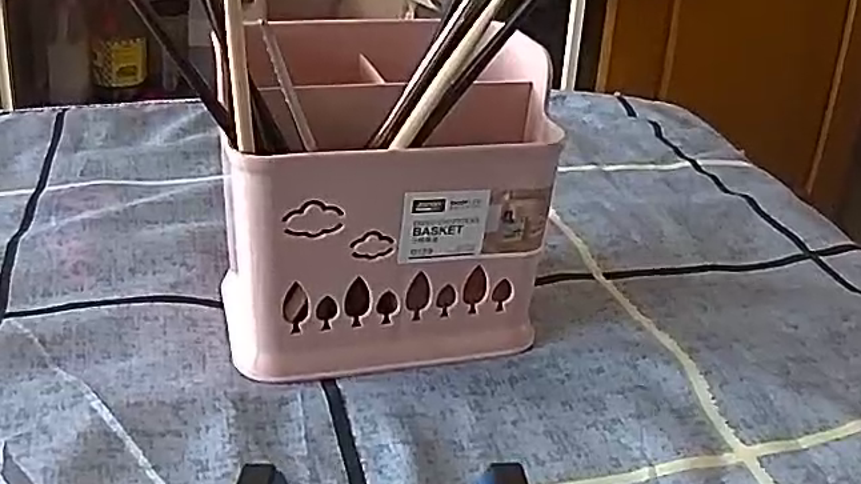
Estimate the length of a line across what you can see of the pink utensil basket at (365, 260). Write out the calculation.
Actual size ≈ 17.4 cm
Opposite edges: (391, 369), (394, 20)
Size in the image = √((394 - 391)² + (369 - 20)²) = 349 px
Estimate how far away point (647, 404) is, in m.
0.36
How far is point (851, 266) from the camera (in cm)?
49.0
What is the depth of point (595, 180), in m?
0.58
